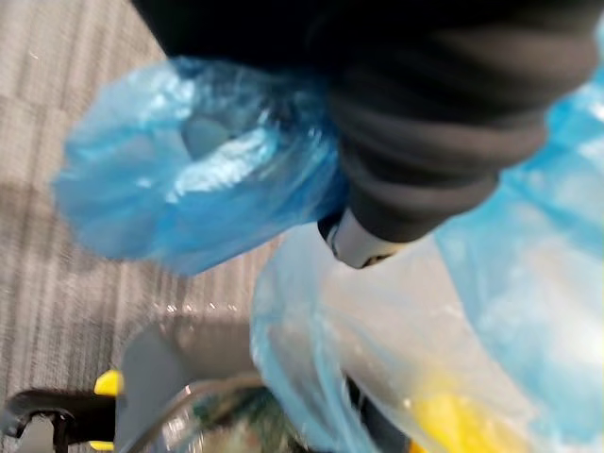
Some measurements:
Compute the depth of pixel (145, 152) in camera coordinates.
~8.1 centimetres
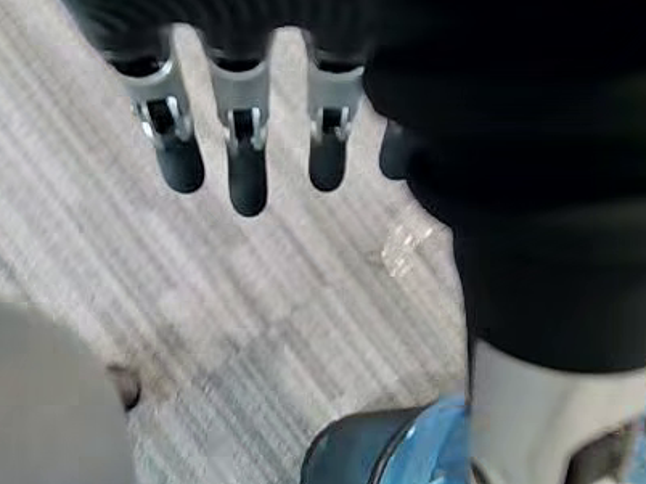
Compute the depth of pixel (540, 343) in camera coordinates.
~5.8 centimetres
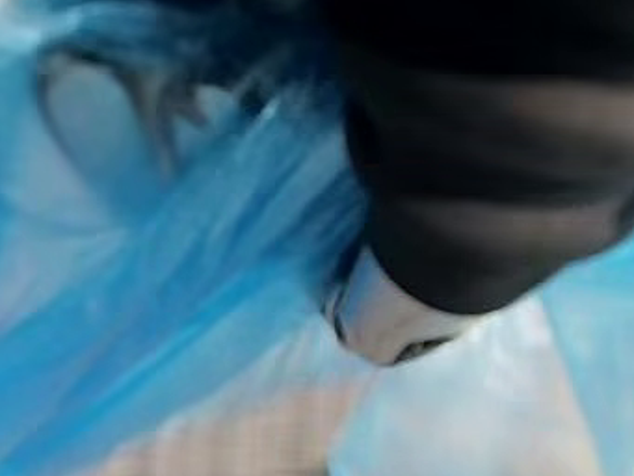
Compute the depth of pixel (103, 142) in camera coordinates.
~8.1 centimetres
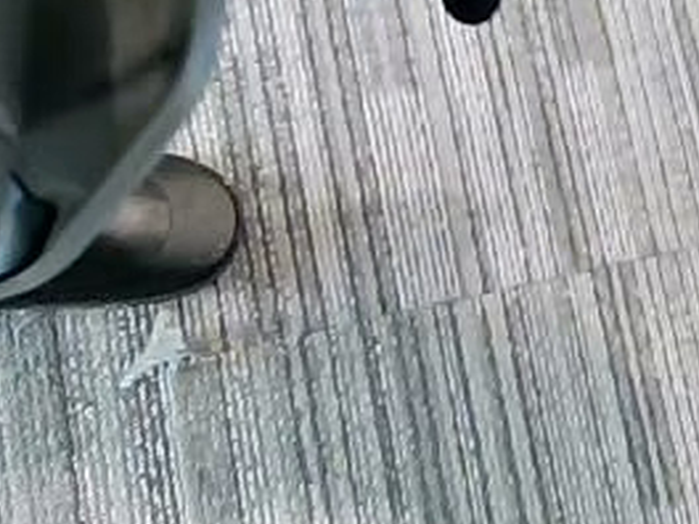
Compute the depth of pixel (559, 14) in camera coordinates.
~41.5 centimetres
